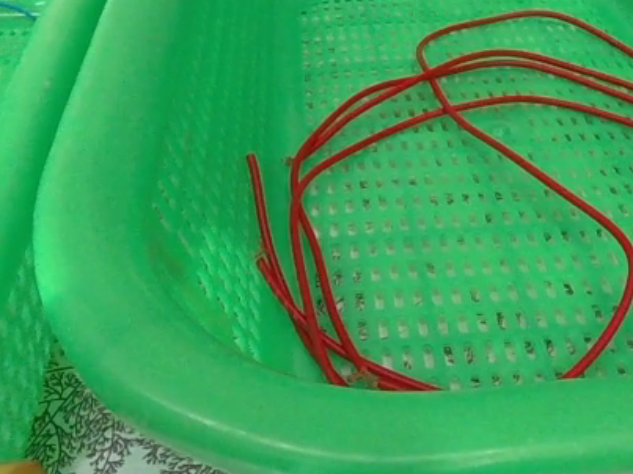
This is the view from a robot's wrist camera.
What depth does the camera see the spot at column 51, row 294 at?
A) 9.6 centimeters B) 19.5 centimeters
A)

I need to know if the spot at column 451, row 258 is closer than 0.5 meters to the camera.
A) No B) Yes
B)

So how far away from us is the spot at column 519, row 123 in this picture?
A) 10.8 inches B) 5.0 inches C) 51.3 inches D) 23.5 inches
A)

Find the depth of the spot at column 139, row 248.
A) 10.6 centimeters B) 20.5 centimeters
A)

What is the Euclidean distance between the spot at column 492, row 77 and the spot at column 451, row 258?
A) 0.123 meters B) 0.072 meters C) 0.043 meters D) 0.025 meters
A)

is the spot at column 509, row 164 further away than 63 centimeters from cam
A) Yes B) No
B)

